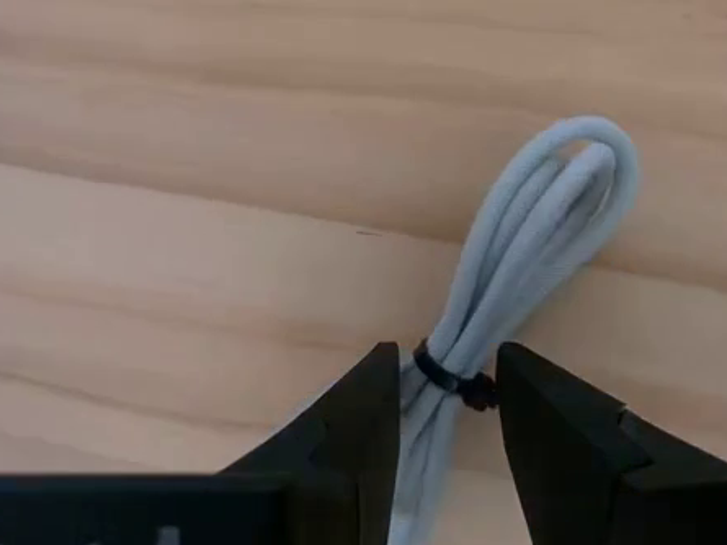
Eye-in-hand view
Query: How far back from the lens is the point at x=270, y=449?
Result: Depth: 6.4 centimeters.
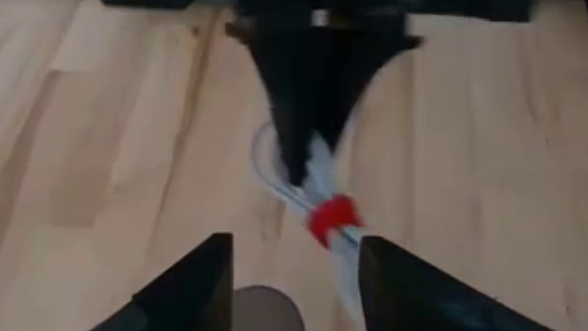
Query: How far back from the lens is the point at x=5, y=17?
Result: Depth: 52.1 centimeters.
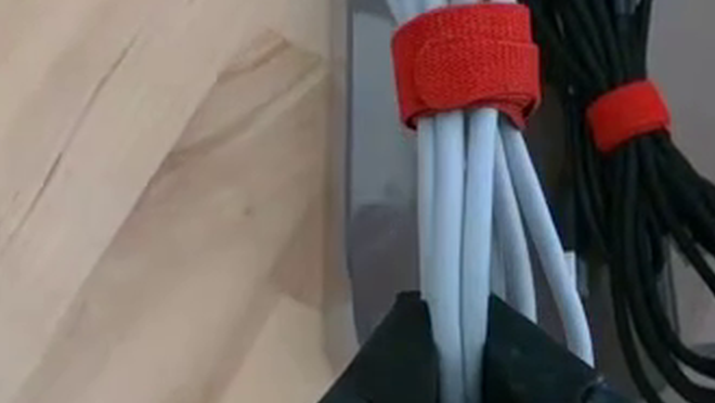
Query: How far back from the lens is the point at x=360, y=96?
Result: Depth: 23.1 centimeters.
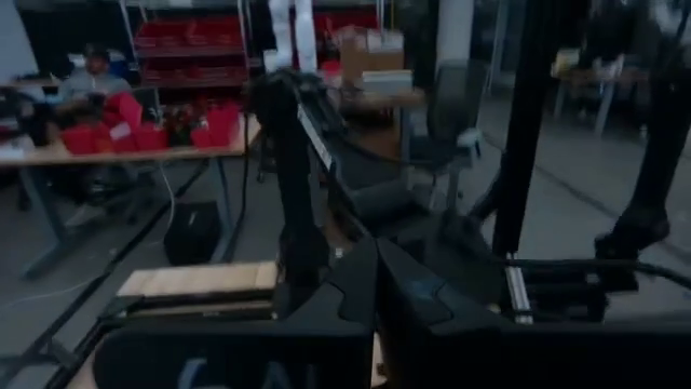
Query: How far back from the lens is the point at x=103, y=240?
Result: Depth: 258.9 centimeters.
